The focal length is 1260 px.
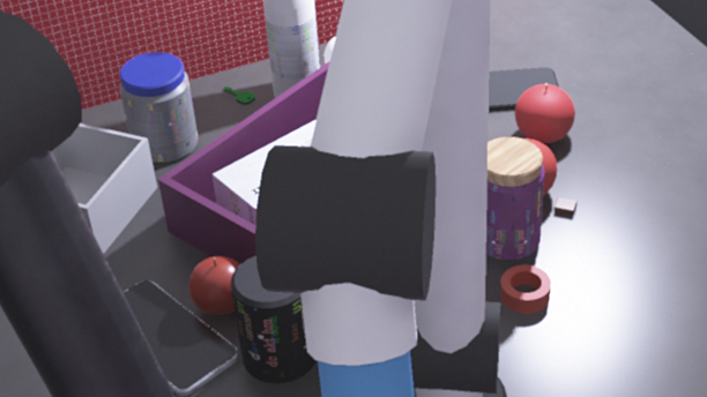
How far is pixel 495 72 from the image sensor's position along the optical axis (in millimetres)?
1580

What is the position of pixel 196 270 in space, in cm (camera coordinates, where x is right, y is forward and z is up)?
(-15.7, 126.8, -7.2)

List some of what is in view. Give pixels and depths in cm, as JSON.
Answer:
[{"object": "jar", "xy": [513, 197], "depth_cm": 126.6}, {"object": "phone", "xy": [179, 338], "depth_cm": 125.6}, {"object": "bottle", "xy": [289, 13], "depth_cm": 147.5}]

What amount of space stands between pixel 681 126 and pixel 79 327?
0.867 meters

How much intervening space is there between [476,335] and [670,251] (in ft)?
1.164

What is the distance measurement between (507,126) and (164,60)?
1.353 feet

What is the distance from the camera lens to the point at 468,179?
37.05 inches

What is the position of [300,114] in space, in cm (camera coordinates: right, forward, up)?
(-6.2, 148.2, 9.9)

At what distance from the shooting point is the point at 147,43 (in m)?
1.826

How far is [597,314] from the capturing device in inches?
49.65

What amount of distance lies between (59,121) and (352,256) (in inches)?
10.95

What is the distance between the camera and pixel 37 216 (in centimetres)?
82.6

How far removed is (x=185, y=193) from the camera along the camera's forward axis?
4.343 ft

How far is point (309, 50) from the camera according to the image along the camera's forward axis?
1.518 meters

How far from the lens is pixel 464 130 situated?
2.982ft
